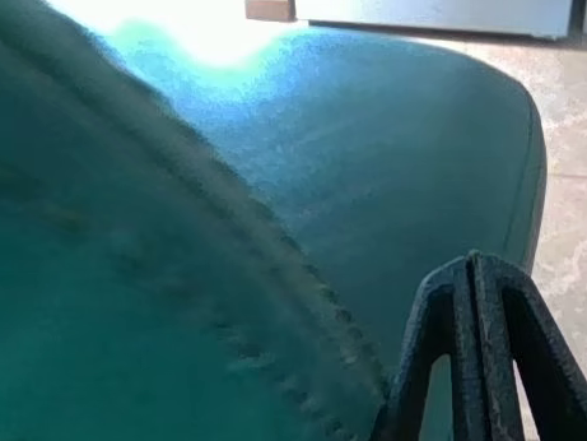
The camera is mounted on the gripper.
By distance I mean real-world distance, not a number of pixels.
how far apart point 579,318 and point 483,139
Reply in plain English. The Euclidean distance from point 579,318 to point 483,139 measures 91.1 cm.
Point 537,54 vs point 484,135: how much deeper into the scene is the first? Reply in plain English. Depth-wise, point 537,54 exceeds point 484,135 by 157.2 cm.
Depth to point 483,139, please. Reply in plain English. The distance between the lens and point 483,139 is 37.4 cm.
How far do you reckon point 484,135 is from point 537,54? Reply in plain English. The 3D distance between point 484,135 and point 537,54 comes to 168.7 cm.
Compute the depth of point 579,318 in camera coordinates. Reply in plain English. The camera is separated from point 579,318 by 119.5 cm.
